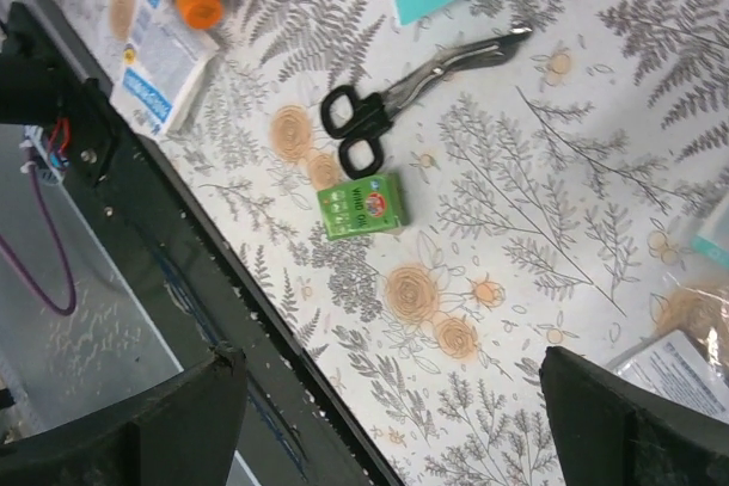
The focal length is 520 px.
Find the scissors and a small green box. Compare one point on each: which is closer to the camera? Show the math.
Scissors: pixel (488, 53), depth ≈ 28.5 cm
Small green box: pixel (361, 203), depth ≈ 33.4 cm
Compare the depths: 28.5 < 33.4
Closer to the camera: scissors
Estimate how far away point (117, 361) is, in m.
0.563
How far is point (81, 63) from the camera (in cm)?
48.6
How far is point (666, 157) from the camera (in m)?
0.254
